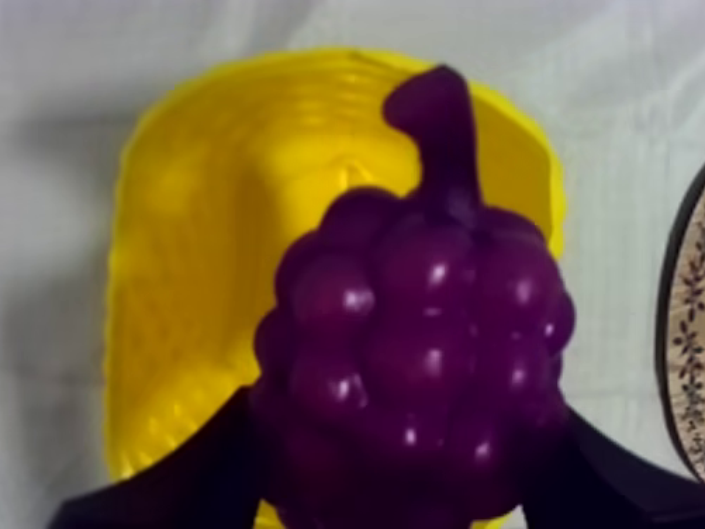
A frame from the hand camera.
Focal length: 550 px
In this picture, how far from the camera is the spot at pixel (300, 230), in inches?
approx. 12.5 in
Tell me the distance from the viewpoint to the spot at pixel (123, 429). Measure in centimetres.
approx. 21.4 cm
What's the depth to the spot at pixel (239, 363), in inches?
approx. 12.5 in
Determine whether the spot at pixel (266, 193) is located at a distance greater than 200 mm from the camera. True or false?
true
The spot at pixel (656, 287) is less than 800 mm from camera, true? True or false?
true
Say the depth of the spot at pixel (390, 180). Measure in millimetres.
approx. 315 mm
